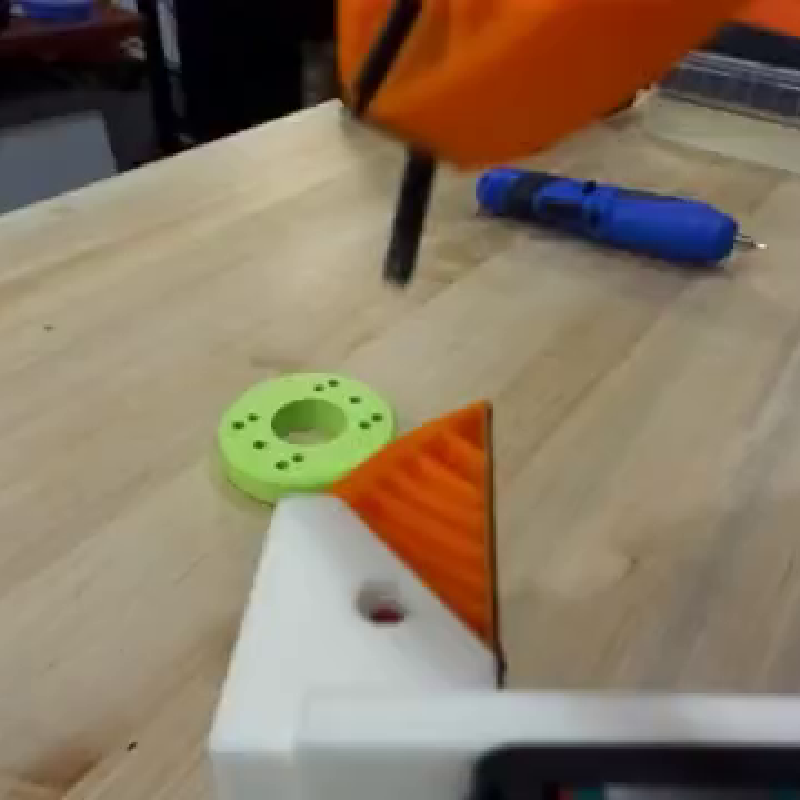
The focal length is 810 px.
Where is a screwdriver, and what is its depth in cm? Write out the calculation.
Position in the image: (663, 225)
Edges: (477, 192), (763, 244)
Span in the image = √((763 - 477)² + (244 - 192)²) = 291 px
Real span ≈ 23.6 cm
Distance = focal length × real span / span in the image = 810 × 23.6 / 291 = 65.7 cm
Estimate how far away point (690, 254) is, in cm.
60.8
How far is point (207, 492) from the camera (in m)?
0.40
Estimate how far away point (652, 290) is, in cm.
59.2
